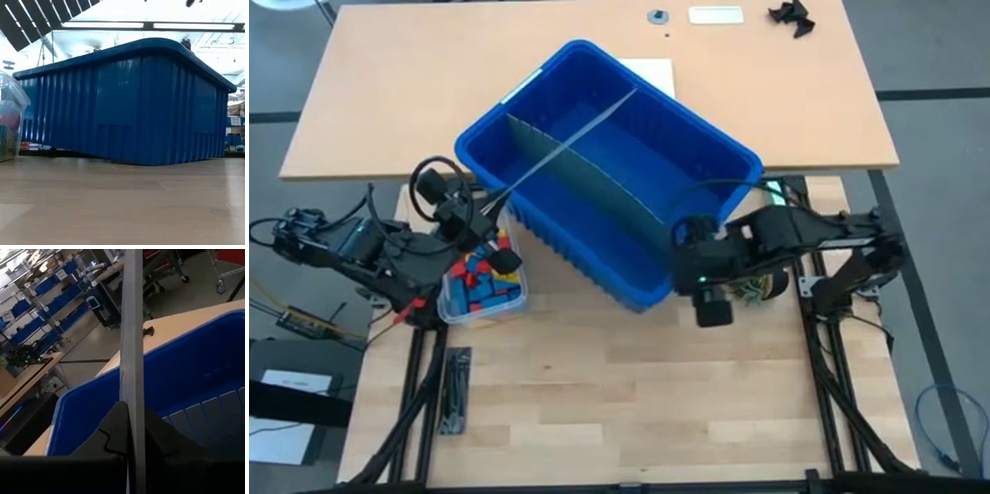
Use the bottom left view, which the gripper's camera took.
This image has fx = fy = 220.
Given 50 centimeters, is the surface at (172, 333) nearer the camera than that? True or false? false
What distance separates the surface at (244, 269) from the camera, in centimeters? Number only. 268.7
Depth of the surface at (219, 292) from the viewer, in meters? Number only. 2.850
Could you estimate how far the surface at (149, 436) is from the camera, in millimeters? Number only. 75
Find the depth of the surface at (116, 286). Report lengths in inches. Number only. 148.7
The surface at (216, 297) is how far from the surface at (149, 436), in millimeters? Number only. 3124
